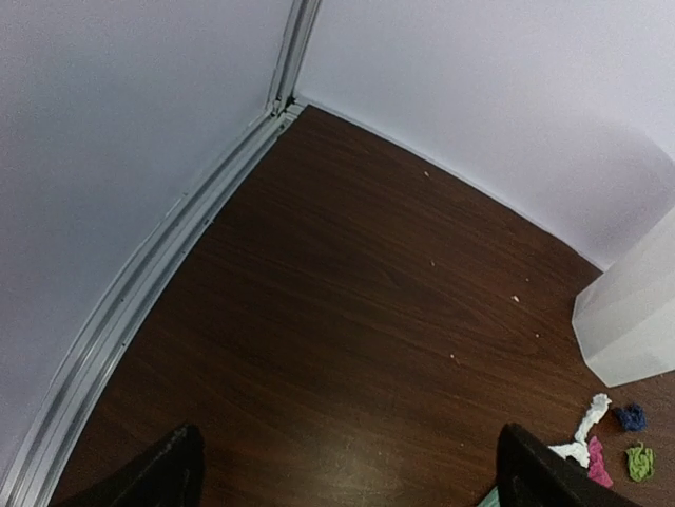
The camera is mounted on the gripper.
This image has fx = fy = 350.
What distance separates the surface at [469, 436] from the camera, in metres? 0.300
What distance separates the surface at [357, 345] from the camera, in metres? 0.316
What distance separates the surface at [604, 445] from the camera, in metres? 0.343
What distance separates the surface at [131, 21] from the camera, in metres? 0.155
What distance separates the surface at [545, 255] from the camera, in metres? 0.496
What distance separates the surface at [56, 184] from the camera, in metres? 0.161
